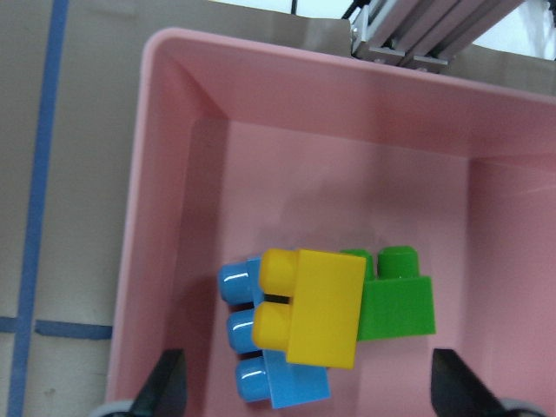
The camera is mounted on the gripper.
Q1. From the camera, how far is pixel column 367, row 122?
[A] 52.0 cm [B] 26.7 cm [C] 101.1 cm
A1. B

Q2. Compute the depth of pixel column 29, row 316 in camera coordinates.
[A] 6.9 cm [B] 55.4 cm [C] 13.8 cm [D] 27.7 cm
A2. D

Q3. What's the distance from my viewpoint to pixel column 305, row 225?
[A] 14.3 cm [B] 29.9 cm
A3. B

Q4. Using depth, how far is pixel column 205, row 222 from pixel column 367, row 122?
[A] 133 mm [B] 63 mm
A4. A

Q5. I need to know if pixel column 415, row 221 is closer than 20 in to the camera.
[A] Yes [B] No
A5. A

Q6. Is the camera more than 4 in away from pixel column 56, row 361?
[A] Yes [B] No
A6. A

